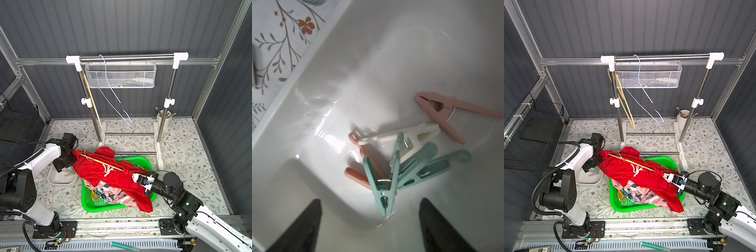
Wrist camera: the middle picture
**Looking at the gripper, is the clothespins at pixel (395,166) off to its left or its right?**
Right

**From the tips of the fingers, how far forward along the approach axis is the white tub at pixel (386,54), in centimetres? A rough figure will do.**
8 centimetres

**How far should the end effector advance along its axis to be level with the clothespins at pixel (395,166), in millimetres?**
39 millimetres

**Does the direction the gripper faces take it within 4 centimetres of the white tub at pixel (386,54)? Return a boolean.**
False

